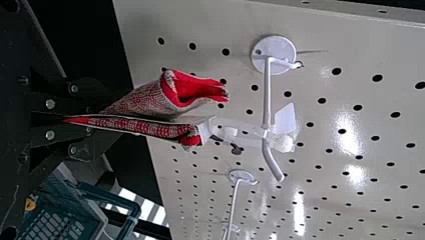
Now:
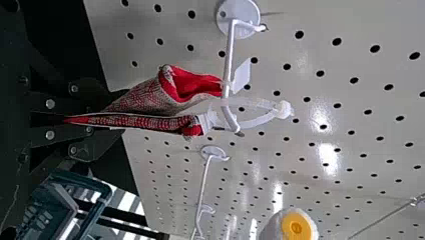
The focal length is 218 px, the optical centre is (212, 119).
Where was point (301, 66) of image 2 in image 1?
[337, 100]
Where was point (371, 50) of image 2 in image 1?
[416, 86]
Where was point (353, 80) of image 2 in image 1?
[394, 114]
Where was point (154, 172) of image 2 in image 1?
[181, 190]
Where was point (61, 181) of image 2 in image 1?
[94, 198]
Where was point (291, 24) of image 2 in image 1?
[328, 61]
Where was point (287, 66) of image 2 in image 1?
[322, 100]
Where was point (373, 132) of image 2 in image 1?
[416, 165]
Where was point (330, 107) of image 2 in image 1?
[367, 139]
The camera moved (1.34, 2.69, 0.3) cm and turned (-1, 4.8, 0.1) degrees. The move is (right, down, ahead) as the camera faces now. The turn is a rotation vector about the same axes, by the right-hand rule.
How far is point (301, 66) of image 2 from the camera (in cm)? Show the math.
Same point in image 1: (337, 100)
Lens distortion: small
Corrected for the turn = (337, 100) rotated by (1, -4.8, -0.1) degrees = (314, 97)
Parallax in y = 97 − 66 = 31 px
Pixels from centre = 97 − 119 = -22 px
Depth = (focal length × move down − pixels from centre × move ahead) / parallax = (218 × 2.69 − (-22) × 0.3) / 31 = (586.42 − (-6.6)) / 31 = 593.02 / 31 = 19.1 cm
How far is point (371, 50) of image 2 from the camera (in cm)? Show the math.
Same point in image 1: (416, 86)
Lens distortion: small
Corrected for the turn = (416, 86) rotated by (1, -4.8, -0.1) degrees = (385, 84)
Parallax in y = 84 − 50 = 34 px
Pixels from centre = 84 − 119 = -35 px
Depth = (focal length × move down − pixels from centre × move ahead) / parallax = (218 × 2.69 − (-35) × 0.3) / 34 = (586.42 − (-10.5)) / 34 = 596.92 / 34 = 17.6 cm
